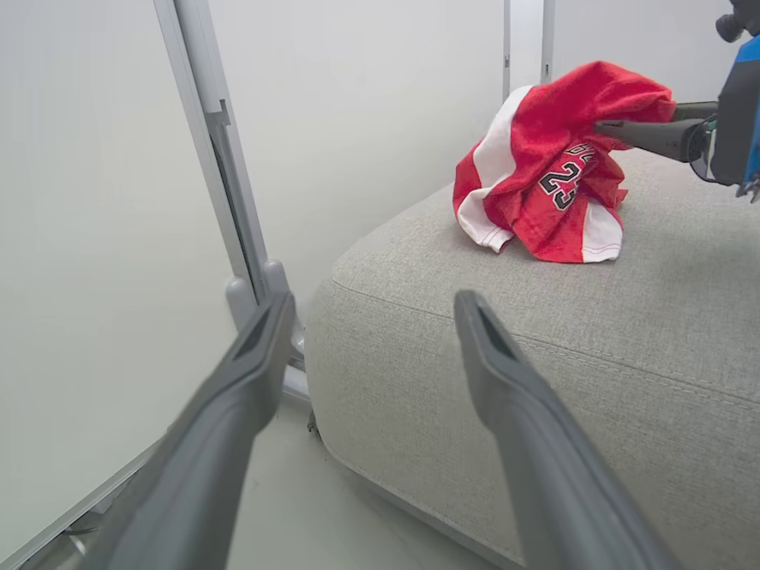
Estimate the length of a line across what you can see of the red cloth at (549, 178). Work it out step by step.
True size ≈ 15.1 cm
Opposite edges: (524, 244), (595, 62)
Apparent size = √((595 − 524)² + (244 − 62)²) = 195 px
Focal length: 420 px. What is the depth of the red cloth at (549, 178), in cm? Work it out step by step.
Distance from the camera = focal length × true size / apparent size = 420 × 15.1 / 195 = 32.5 cm
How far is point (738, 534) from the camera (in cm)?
23.2
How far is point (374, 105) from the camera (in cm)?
85.1
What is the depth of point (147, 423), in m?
0.57
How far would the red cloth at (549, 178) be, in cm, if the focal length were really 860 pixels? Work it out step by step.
Distance from the camera = focal length × true size / apparent size = 860 × 15.1 / 195 = 66.6 cm
